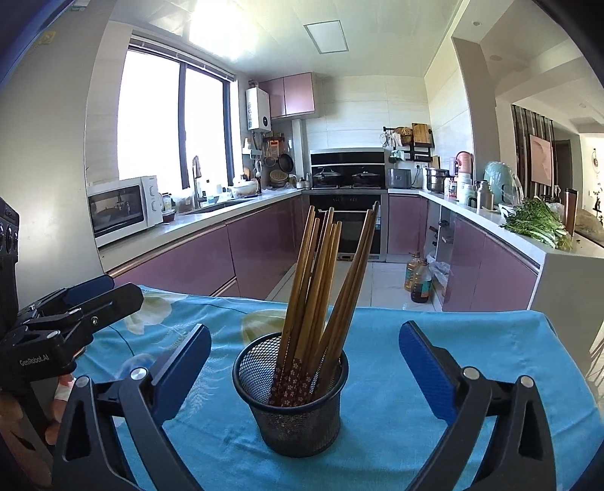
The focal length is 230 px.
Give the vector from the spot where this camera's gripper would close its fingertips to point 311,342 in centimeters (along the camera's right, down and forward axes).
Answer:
(0.6, 3.1, 5.6)

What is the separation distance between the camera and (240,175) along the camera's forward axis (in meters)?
2.277

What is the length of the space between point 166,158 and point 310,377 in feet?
6.139

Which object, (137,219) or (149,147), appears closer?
(137,219)

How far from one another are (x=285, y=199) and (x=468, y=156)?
1618mm

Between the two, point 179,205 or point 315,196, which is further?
point 315,196

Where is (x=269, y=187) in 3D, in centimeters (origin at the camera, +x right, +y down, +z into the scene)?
(-41.2, -90.1, 271.3)

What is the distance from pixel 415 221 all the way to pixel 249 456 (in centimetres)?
243.0

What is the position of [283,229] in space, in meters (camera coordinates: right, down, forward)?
(-0.180, -0.288, 2.051)

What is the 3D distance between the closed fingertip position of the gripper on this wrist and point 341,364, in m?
0.060

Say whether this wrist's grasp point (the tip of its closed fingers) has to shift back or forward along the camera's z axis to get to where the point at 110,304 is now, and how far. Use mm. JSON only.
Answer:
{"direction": "back", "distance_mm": 33}

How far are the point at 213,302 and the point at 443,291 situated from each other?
4.903 ft

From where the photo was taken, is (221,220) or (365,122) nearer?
(221,220)

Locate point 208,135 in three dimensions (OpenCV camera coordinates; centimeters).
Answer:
(-93.4, -123.0, 189.5)

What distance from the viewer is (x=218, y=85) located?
184.4 cm

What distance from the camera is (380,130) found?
240.3 cm

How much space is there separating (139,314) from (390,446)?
0.494 m

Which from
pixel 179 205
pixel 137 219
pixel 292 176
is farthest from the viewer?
pixel 292 176

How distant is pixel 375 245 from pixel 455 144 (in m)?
1.358

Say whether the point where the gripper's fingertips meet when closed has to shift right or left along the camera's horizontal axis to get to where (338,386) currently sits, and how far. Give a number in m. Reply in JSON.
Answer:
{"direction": "right", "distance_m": 0.023}

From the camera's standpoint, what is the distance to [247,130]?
2230 millimetres

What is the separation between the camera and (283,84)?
7.309 feet

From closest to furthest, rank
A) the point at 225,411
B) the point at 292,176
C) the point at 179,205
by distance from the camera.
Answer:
1. the point at 225,411
2. the point at 179,205
3. the point at 292,176

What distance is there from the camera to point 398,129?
2287 mm

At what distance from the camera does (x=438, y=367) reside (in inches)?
2.81

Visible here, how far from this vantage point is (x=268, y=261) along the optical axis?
1.765 m

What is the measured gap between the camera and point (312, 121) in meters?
2.583
